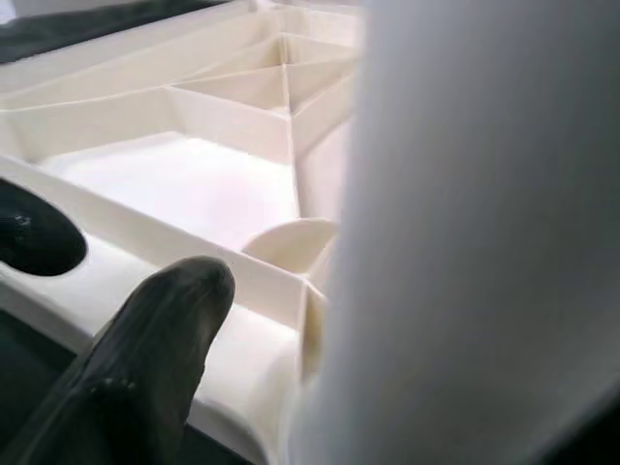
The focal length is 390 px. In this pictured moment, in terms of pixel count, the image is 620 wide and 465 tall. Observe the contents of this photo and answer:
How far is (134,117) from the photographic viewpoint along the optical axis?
10.23 inches

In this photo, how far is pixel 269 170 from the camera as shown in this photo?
236 mm

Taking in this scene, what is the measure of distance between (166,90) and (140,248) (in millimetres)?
144

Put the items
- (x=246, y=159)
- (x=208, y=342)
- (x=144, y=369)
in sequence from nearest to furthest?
(x=144, y=369), (x=208, y=342), (x=246, y=159)

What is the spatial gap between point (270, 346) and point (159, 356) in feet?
0.213

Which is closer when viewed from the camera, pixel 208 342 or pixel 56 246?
pixel 208 342

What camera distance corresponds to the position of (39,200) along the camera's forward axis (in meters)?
0.114

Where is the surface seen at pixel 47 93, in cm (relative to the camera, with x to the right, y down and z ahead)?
(-17.3, -8.9, 25.8)

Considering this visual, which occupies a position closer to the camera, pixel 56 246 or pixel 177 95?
pixel 56 246

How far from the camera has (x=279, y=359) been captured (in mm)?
119

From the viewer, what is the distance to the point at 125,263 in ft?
0.513

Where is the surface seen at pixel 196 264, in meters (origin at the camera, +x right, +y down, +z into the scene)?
(-0.026, 0.008, 0.089)

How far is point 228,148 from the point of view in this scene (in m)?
0.254

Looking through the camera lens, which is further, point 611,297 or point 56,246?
point 56,246

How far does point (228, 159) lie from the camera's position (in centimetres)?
24.5

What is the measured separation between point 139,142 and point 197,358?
21.5 cm

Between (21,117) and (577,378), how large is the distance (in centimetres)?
28.8

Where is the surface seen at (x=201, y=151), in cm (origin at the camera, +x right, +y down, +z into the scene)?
(-6.8, -4.9, 25.0)

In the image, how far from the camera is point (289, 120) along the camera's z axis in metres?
0.235

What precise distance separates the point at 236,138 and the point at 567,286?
210 millimetres

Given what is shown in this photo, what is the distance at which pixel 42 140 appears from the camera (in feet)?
0.753

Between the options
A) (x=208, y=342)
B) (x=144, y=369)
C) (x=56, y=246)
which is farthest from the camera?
(x=56, y=246)

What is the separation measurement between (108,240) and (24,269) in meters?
0.063
